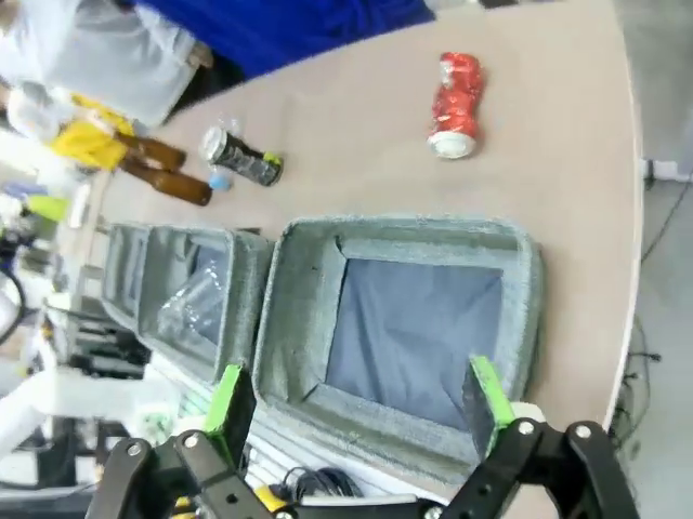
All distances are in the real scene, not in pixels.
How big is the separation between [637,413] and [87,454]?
3.41 meters

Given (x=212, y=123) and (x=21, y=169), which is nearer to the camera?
(x=212, y=123)

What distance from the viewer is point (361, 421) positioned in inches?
16.36

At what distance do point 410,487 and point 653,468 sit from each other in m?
0.82

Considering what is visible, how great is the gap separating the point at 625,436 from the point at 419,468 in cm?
92.9

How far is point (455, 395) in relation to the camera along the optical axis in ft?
1.18

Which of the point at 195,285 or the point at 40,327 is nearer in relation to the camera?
the point at 195,285

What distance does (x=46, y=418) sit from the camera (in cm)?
68.4

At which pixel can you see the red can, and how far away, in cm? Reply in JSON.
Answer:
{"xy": [455, 89], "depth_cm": 39.9}

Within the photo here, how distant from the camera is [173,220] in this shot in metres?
0.85

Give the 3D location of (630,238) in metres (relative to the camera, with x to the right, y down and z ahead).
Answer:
(0.256, -0.027, 0.291)

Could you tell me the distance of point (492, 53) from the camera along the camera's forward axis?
16.27 inches

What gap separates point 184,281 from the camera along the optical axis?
2.318 feet

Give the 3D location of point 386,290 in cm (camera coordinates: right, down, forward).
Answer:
(4.3, 2.5, 44.1)

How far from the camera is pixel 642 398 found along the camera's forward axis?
32.35 inches

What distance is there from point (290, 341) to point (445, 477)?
0.26 metres

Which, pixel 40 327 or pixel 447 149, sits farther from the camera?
pixel 40 327

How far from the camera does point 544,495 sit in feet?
0.94
